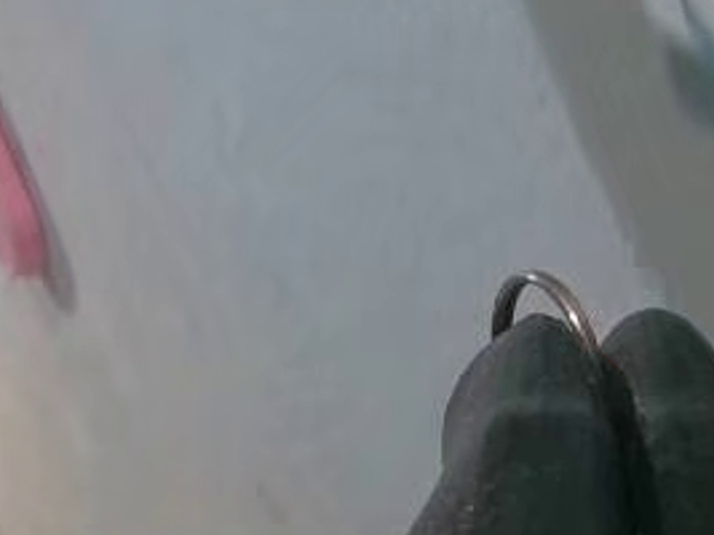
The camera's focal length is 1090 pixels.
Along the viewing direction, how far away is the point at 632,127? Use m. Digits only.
0.136

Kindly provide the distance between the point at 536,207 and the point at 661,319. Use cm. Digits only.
7.2

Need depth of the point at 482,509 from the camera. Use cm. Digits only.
6.6

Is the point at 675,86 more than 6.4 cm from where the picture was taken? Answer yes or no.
Yes.

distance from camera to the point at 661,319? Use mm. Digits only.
91

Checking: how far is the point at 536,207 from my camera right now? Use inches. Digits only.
6.4

